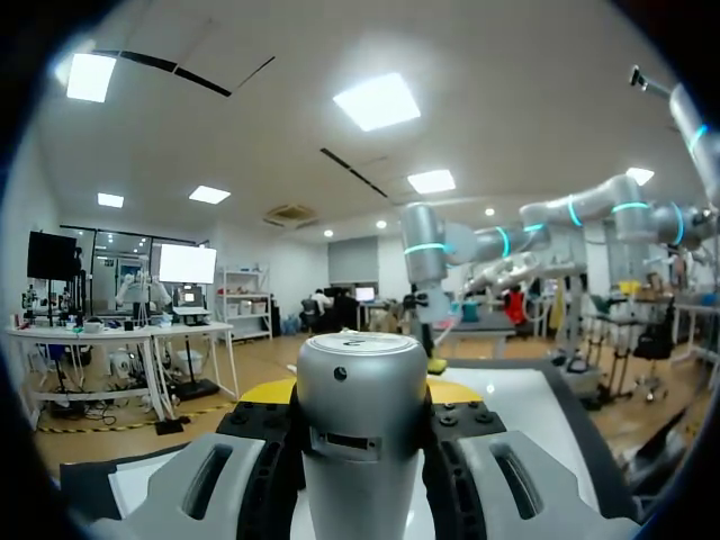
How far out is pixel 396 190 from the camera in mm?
3627

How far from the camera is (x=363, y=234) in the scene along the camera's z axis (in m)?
5.574

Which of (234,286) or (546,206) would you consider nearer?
(546,206)

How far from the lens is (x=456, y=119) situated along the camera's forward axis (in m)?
1.851

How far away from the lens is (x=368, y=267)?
5597 mm

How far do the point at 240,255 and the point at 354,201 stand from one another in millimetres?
2761

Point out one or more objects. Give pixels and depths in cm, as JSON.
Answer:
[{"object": "probe", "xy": [363, 440], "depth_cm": 6.8}]

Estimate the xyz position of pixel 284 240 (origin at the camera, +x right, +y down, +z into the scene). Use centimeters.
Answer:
(-197.4, -91.9, 551.3)

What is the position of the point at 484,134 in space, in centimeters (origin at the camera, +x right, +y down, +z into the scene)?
(128.6, -155.6, 200.4)

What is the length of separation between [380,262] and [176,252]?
4.335m

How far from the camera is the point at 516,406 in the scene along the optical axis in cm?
40.0

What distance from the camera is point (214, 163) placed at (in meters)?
2.321

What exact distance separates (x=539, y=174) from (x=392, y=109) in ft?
8.117

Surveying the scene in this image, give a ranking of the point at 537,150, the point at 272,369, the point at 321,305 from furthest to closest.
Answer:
the point at 321,305
the point at 272,369
the point at 537,150

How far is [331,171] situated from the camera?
296.2cm

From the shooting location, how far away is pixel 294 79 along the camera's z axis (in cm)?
133.6

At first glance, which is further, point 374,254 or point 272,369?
point 374,254

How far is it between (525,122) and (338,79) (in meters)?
1.866
